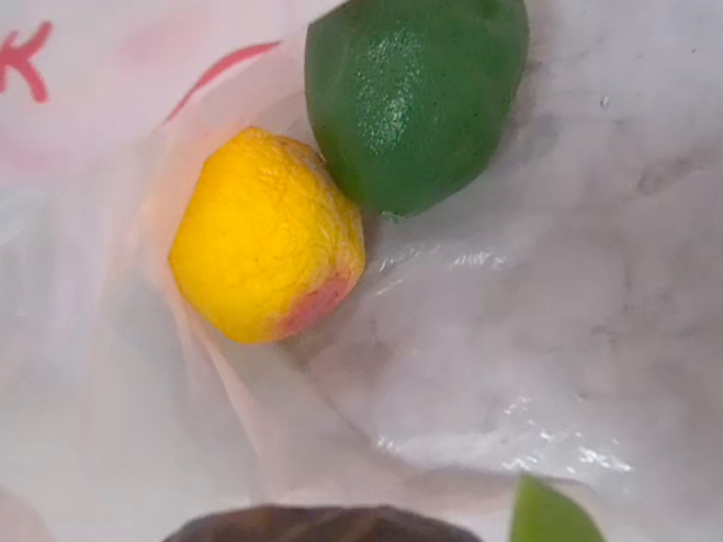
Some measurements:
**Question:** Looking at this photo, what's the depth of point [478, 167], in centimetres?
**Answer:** 22.6 centimetres.

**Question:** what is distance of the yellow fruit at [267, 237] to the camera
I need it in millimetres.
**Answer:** 217 millimetres.

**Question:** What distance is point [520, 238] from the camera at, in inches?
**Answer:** 9.4 inches.

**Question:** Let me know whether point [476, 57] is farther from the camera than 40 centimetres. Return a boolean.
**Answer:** False

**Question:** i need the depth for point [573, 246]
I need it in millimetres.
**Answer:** 231 millimetres.

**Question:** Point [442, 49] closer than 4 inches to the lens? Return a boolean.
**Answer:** False

